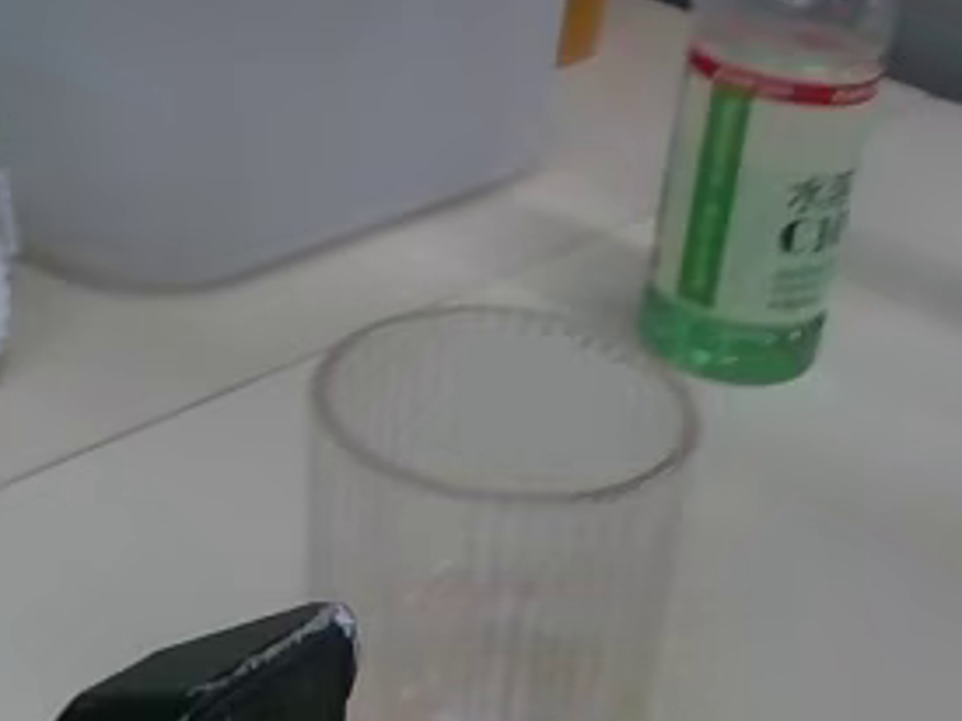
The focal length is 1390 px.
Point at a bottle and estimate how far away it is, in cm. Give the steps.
Pixel: (795, 5)
Opposite edges: (693, 23), (884, 68)
Span in pixels = sqrt((884 - 693)**2 + (68 - 23)**2) = 196 px
Real span ~ 6.1 cm
Depth = focal length * real span / span in pixels = 1390 * 6.1 / 196 = 43.3 cm
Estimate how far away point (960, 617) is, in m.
0.377
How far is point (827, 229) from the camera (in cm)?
44.7
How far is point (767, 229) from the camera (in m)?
0.437
